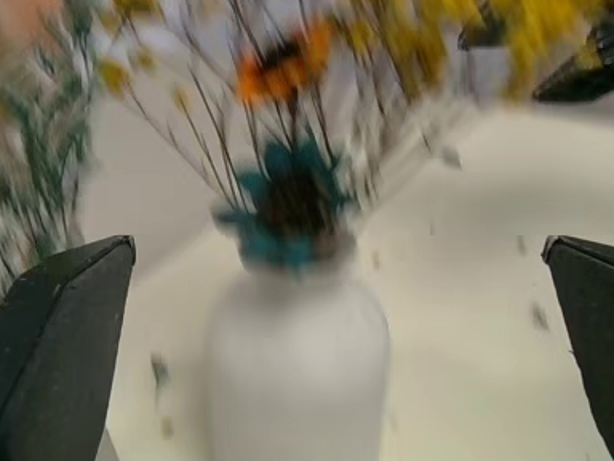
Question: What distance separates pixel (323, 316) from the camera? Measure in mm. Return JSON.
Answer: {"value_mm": 231}

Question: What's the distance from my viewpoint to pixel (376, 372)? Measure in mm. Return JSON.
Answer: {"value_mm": 252}

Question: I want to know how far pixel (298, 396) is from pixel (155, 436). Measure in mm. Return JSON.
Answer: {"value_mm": 127}

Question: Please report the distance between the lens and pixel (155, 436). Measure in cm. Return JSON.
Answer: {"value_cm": 32.4}

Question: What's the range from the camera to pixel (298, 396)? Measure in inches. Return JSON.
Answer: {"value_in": 9.1}

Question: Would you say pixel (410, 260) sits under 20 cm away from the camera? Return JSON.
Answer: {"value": false}

